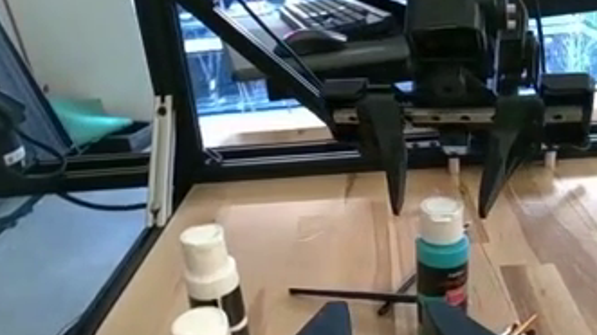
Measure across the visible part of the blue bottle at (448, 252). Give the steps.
Physical size ≈ 3.2 cm
Edge pixels: (416, 251), (467, 254)
Size in pixels = √((467 - 416)² + (254 - 251)²) = 51 px
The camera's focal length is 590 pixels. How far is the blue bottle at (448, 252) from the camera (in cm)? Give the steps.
Depth = focal length · physical size / size in pixels = 590 · 3.2 / 51 = 37.0 cm
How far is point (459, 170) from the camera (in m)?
0.668
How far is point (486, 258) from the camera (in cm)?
49.3
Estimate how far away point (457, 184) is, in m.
0.634
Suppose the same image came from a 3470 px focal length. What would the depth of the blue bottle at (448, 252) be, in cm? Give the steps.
Depth = focal length · physical size / size in pixels = 3470 · 3.2 / 51 = 217.7 cm
